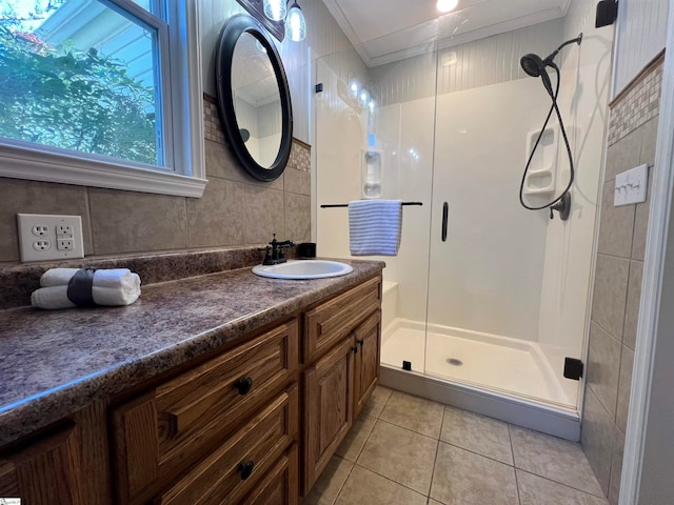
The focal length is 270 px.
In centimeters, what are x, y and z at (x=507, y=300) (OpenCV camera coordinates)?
(141, 40, 221)

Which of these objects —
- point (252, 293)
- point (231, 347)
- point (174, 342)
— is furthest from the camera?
point (252, 293)

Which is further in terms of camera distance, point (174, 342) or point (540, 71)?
point (540, 71)

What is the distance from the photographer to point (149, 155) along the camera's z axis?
0.98 m

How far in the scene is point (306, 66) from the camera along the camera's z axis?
5.53 feet

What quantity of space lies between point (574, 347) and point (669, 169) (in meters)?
1.07

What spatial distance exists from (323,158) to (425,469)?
1.84 metres

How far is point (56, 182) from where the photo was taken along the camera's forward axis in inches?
28.2

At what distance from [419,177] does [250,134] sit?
1.65 metres

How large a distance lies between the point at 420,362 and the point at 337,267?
3.48ft

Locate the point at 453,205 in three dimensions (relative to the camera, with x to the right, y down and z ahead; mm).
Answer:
(1032, -416, 2363)

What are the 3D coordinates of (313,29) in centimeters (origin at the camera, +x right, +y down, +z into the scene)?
(-15, -143, 171)

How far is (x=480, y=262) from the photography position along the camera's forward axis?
90.2 inches

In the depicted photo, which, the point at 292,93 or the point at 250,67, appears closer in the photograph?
the point at 250,67

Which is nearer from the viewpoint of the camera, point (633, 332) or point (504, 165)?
point (633, 332)

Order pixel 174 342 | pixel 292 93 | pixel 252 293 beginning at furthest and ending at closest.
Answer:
pixel 292 93
pixel 252 293
pixel 174 342

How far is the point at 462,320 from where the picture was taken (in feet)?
7.74

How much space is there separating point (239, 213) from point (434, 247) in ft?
5.91

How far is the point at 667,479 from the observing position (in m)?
0.83

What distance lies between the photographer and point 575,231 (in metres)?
1.54

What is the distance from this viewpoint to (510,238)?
2176mm

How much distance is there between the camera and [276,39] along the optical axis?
1.43 m

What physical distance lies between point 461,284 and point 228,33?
7.68 ft
